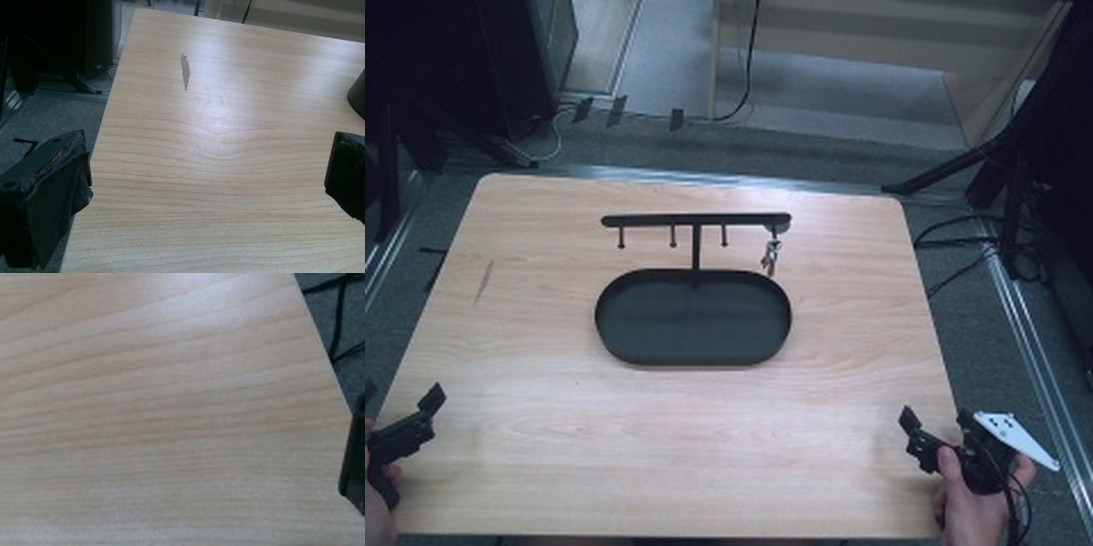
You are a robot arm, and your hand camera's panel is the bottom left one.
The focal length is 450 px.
ok so the point at [197, 288] and the point at [349, 512], which one is further away from the camera in this shot
Answer: point at [197, 288]
How far is the point at [231, 273] from where the picture was taken? Use cm. Digits only.
Answer: 18.8
distance from the point at [349, 512] to the point at [75, 485]? Use cm. Digits only.
Answer: 7.2
